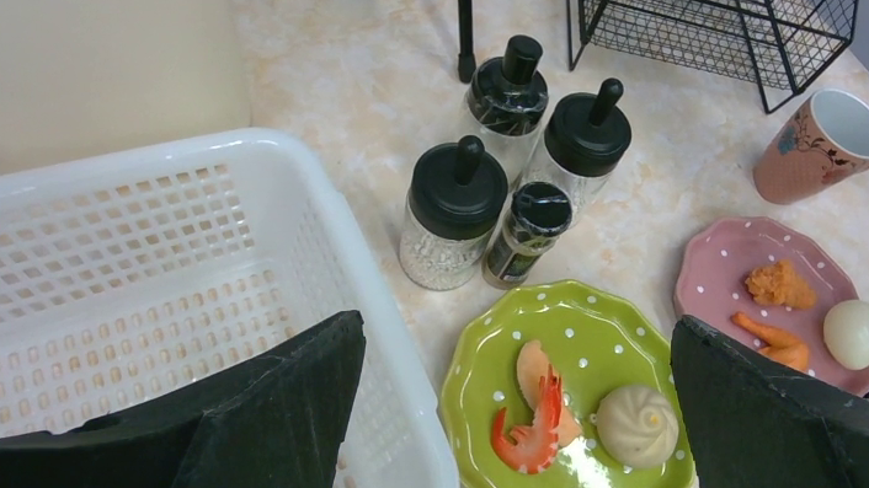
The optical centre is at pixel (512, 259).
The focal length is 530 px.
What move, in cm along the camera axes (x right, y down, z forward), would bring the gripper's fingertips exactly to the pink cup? [27.9, -12.1, 31.2]
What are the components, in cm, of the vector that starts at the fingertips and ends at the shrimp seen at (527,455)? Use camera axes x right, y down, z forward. [1.0, 11.4, 21.2]
